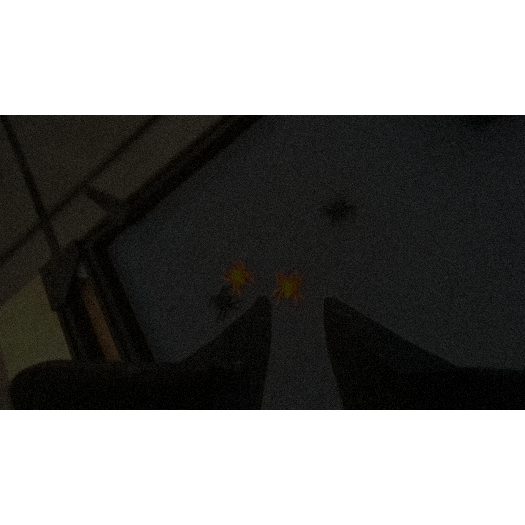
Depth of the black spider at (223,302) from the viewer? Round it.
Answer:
The estimated depth of the black spider at (223,302) from the camera is 26 cm.
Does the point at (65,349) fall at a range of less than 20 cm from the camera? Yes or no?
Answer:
no
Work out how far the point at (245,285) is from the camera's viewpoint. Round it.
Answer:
The distance between the lens and the point at (245,285) is 26 cm.
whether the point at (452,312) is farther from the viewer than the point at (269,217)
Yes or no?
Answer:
no
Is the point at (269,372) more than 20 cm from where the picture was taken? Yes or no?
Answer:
yes
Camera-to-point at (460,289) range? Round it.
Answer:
Measured from the camera, the point at (460,289) is 21 cm away.
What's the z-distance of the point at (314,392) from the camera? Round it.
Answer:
The point at (314,392) has a depth from the camera of 23 cm.
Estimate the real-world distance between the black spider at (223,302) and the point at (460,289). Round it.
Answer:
Measured point to point, the black spider at (223,302) and the point at (460,289) are 20 cm apart.
